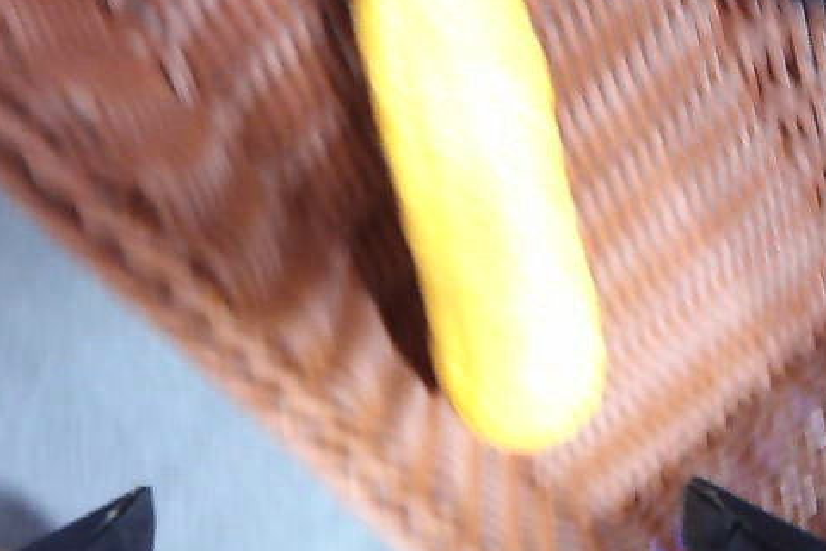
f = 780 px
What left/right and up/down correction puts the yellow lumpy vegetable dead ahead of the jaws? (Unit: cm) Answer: 0.8 cm right / 7.3 cm up
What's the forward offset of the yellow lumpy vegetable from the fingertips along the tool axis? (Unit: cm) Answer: 10.7 cm
